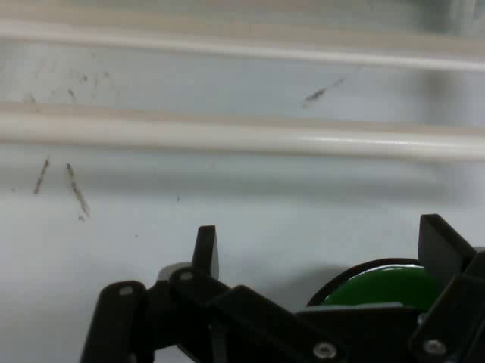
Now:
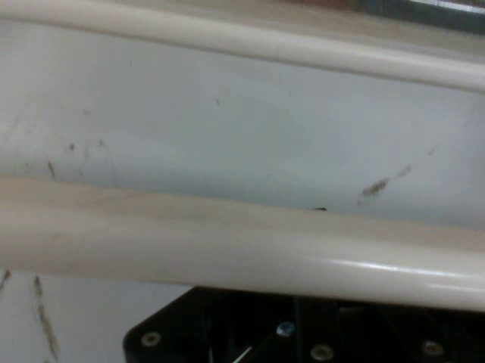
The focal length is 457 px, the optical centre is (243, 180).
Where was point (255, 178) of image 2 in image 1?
[221, 93]
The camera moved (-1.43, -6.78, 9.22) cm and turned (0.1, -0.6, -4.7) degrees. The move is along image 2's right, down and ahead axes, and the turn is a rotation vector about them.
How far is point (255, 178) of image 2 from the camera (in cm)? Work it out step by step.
In image 1: (221, 93)
Lens distortion: small
Corrected for the turn = (221, 93) rotated by (-0.1, 0.6, 4.7) degrees = (233, 93)
Parallax in y = 93 − 178 = -85 px
Pixels from centre = 93 − 180 = -87 px
Depth = (focal length × move down − pixels from centre × move ahead) ÷ parallax = (457 × (-6.78) − (-87) × 9.22) ÷ (-85) = (-3098.46 − (-802.14)) ÷ (-85) = -2296.32 ÷ (-85) = 27.0 cm
